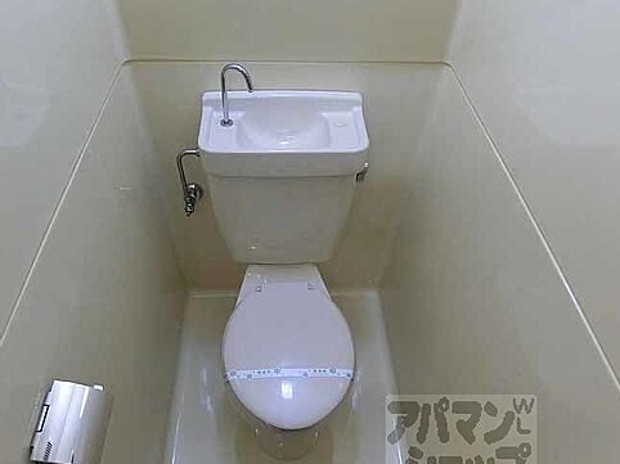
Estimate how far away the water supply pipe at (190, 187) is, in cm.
127.7
